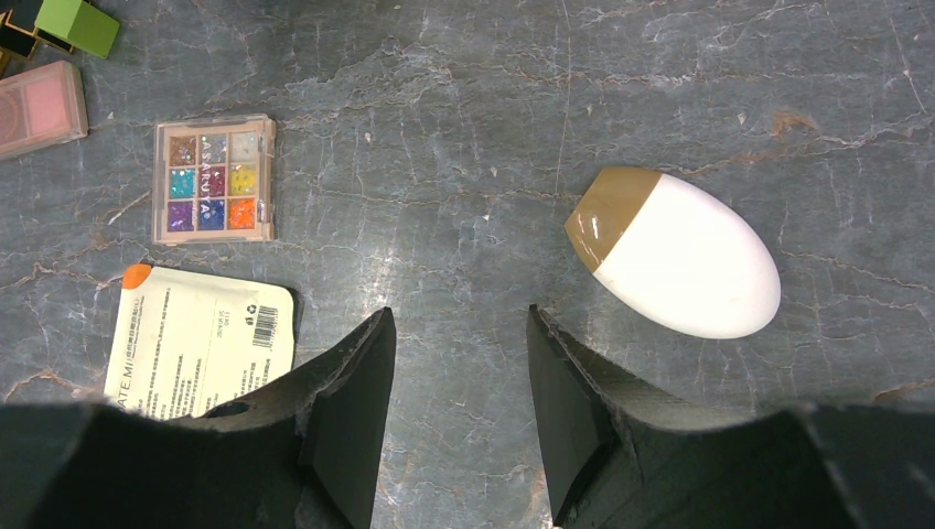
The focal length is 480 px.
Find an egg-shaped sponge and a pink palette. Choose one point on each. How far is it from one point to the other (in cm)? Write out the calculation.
Egg-shaped sponge: pixel (677, 254), depth ≈ 21.0 cm
Pink palette: pixel (39, 105), depth ≈ 29.0 cm
Offset in the image plane ≈ 36.7 cm
Depth offset = 29.0 − 21.0 = 8.0 cm
Distance = √(offset in the image plane² + depth offset²) = √(36.7² + 8.0²) = 37.6 cm
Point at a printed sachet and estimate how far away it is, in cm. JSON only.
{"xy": [200, 343], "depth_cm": 26.8}
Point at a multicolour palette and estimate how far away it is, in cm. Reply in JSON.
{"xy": [214, 180], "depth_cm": 27.0}
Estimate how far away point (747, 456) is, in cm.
3.9
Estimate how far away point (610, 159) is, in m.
0.240
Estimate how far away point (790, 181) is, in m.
0.225
